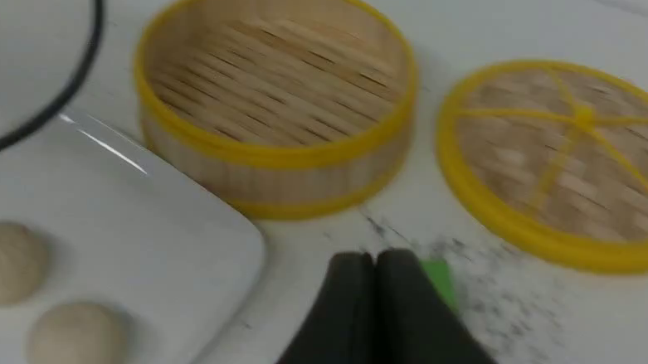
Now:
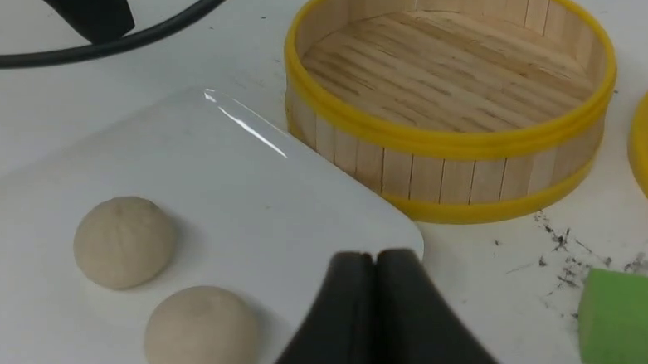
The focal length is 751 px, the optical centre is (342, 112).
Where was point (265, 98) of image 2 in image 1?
[118, 108]
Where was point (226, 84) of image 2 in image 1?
[81, 97]
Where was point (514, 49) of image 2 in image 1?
[342, 56]
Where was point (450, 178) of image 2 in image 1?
[286, 185]
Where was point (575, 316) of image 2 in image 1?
hidden
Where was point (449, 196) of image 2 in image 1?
[286, 199]
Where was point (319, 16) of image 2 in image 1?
[166, 34]
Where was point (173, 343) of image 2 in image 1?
[52, 355]
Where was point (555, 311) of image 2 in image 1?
hidden
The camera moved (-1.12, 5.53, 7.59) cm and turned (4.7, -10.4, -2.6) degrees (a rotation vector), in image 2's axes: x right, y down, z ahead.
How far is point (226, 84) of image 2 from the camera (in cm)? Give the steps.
Match in image 1: (81, 97)
Lens distortion: small
Without the rotation = (81, 97) rotated by (-4.7, 10.4, 2.6) degrees = (226, 150)
Disparity in y = 150 - 84 = 66 px
Pixels from centre = 150 - 112 = 38 px
Depth = (focal length * move down - pixels from centre * move ahead) / disparity = (751 * 5.53 - 38 * 7.59) / 66 = (4153.03 - 288.42) / 66 = 3864.61 / 66 = 58.6 cm
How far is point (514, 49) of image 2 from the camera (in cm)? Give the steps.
Match in image 1: (342, 56)
Lens distortion: small
Without the rotation = (342, 56) rotated by (-4.7, 10.4, 2.6) degrees = (481, 121)
Disparity in y = 121 - 49 = 72 px
Pixels from centre = 121 - 112 = 9 px
Depth = (focal length * move down - pixels from centre * move ahead) / disparity = (751 * 5.53 - 9 * 7.59) / 72 = (4153.03 - 68.31) / 72 = 4084.72 / 72 = 56.7 cm
